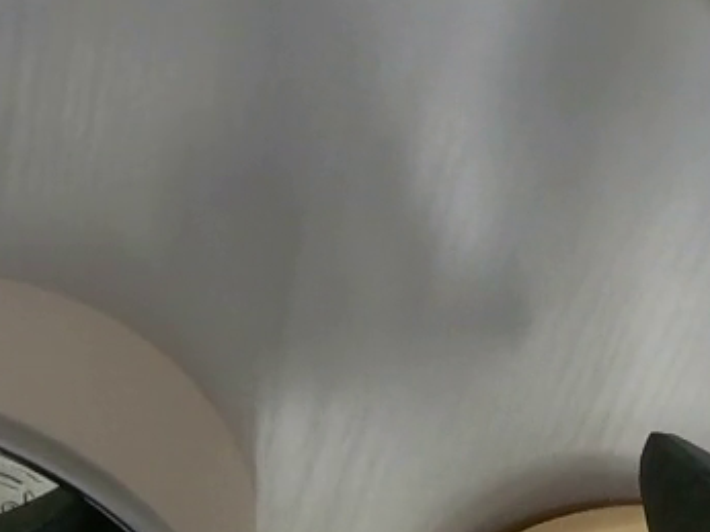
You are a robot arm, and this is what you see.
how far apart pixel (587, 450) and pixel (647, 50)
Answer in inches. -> Approximately 3.5 in
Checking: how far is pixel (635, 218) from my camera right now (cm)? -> Approximately 16.6 cm
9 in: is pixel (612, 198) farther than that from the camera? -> No
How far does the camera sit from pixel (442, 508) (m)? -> Approximately 0.181 m
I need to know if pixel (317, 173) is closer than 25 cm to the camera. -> Yes
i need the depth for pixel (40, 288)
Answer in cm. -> Approximately 16.1 cm
